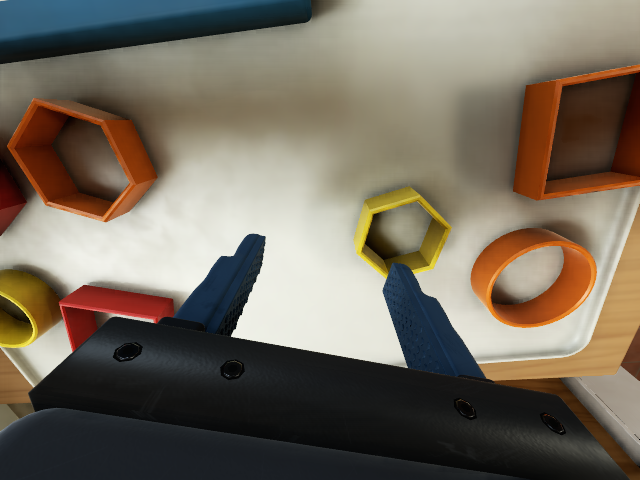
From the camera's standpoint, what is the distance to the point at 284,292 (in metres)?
0.230

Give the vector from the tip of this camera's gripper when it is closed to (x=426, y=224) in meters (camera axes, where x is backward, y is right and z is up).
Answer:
(-0.050, 0.076, 0.025)

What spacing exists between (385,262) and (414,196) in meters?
0.062

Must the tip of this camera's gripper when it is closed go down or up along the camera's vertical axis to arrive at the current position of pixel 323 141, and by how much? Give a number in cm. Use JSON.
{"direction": "up", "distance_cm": 8.0}

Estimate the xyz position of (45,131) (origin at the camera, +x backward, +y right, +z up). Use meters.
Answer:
(-0.171, -0.175, 0.069)

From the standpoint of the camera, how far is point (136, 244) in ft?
0.705

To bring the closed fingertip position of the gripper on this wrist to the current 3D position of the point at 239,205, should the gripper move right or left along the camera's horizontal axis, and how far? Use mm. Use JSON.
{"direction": "left", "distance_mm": 64}

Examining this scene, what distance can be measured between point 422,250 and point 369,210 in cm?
6.2

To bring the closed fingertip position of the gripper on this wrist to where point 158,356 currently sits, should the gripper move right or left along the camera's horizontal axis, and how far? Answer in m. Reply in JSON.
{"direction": "left", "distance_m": 0.036}

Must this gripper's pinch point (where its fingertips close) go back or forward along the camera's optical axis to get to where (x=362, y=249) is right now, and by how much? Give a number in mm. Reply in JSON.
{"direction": "forward", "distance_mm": 32}

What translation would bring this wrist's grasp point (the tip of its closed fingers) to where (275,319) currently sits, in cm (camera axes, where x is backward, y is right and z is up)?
(-9.1, -4.4, -5.8)

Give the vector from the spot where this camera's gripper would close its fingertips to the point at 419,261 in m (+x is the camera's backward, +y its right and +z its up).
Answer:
(-0.044, 0.069, -0.002)

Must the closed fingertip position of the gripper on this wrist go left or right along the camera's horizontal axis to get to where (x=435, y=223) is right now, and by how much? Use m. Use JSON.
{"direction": "right", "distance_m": 0.079}

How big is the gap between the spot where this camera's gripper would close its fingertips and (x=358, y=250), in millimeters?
40

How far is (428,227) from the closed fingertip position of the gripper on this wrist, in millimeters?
95

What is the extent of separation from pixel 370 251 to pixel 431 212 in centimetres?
5.3

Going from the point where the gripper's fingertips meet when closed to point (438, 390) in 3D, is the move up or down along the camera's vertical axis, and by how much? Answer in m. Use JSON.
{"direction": "down", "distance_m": 0.020}

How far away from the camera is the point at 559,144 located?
177 mm

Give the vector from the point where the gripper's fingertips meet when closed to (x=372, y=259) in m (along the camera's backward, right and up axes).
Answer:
(-0.039, 0.034, 0.000)

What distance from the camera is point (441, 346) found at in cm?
9.5
